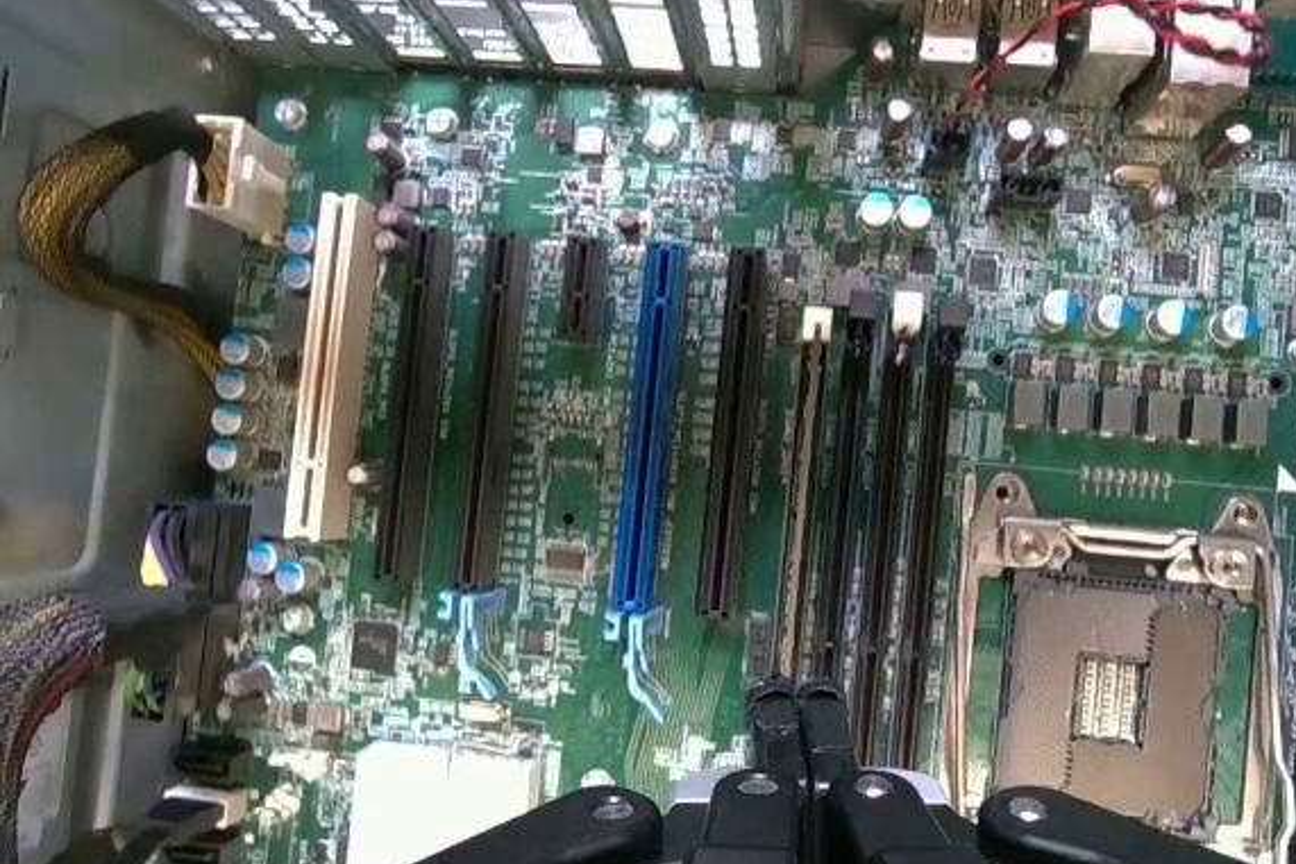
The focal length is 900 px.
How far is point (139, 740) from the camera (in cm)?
22.3
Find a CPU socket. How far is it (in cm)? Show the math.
Pixel: (1115, 690)
Edge pixels: (950, 652), (1278, 683)
Size in the image = sqrt((1278 - 950)^2 + (683 - 652)^2) = 329 px
True size: about 7.5 cm
Distance = focal length * true size / size in the image = 900 * 7.5 / 329 = 20.5 cm
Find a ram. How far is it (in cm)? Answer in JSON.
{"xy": [811, 488], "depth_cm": 21.7}
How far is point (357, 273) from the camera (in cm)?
22.1
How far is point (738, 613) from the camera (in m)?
0.221
